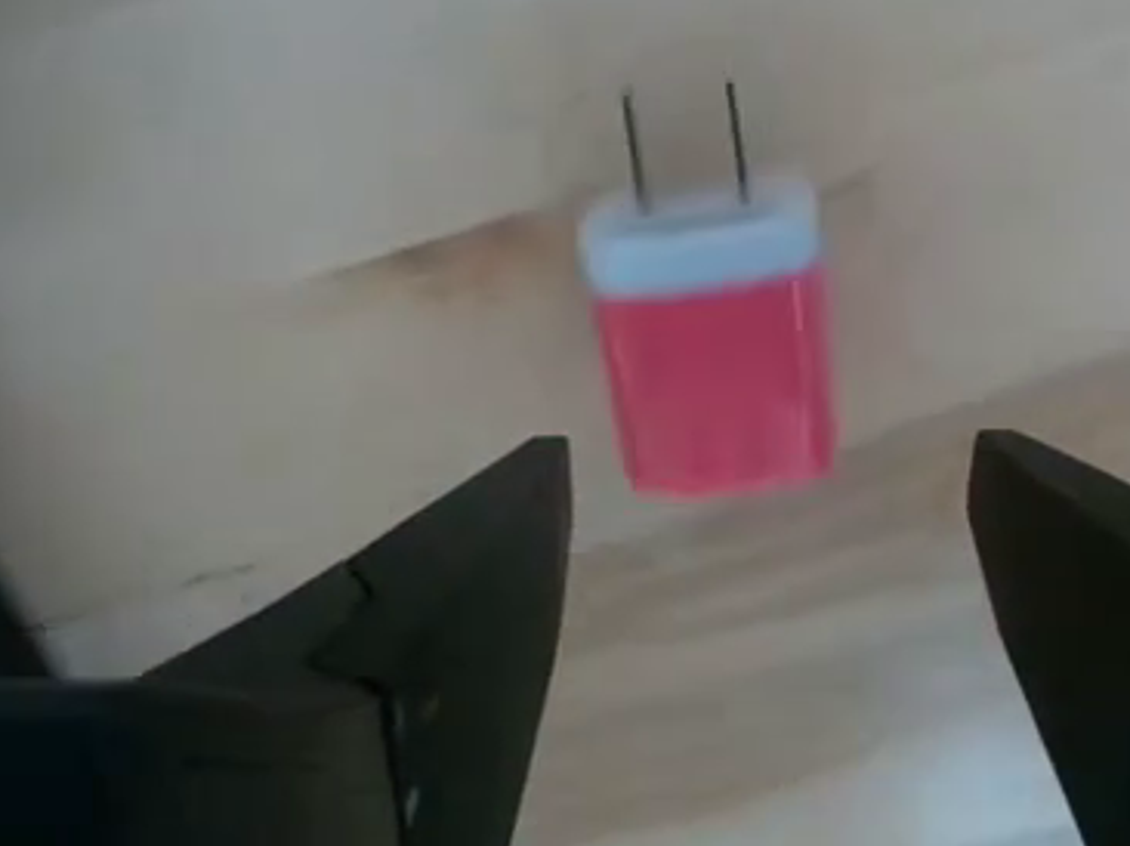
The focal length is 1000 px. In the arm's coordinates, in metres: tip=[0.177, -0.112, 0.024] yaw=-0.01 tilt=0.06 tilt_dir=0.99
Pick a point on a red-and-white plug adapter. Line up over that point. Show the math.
Red-and-white plug adapter: at (711, 331)
Spot straight below the gripper: (769, 416)
Offset right in the image ≈ -0.007 m
Offset up in the image ≈ 0.011 m
Image right, in the arm's axes = (cos(yaw), sin(yaw)) = (cos(-0.01), sin(-0.01)) = (1.000, -0.010)
Image up, in the arm's axes = (-sin(yaw), cos(yaw)) = (0.010, 1.000)
Move = offset right × image right + offset up × image up = -0.007 × (1.000, -0.010) + 0.011 × (0.010, 1.000) = (-0.007, 0.011) m
Goal = tip + move = (0.177, -0.112) + (-0.007, 0.011) = (0.170, -0.101) m
Distance to move = √((-0.007)² + 0.011²) = 0.013 m
Lined up already (within 0.02 m)? 0.013 < 0.02, so yes
